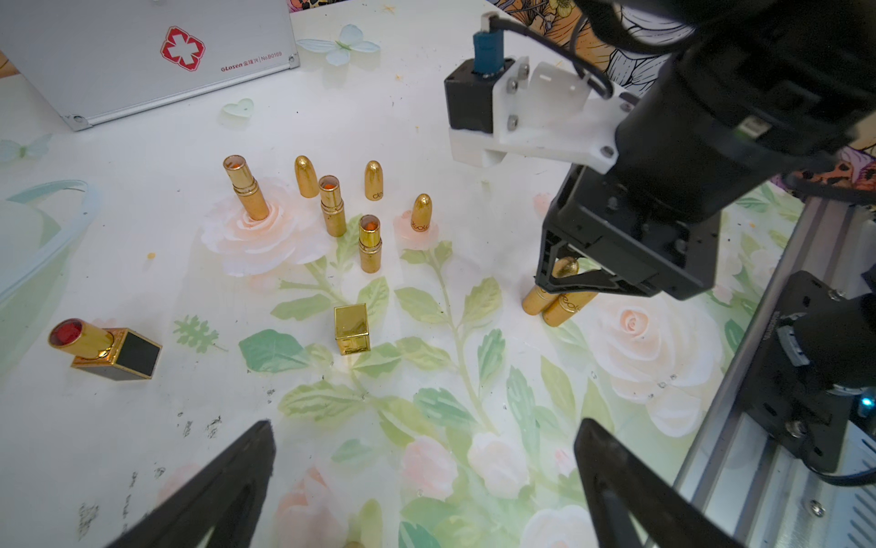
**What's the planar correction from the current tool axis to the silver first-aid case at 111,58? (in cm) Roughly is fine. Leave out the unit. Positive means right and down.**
(-31, -12)

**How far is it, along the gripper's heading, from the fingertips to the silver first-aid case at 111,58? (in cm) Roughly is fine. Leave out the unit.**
29

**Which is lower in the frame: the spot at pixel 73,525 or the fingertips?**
the spot at pixel 73,525

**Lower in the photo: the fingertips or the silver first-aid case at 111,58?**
the fingertips

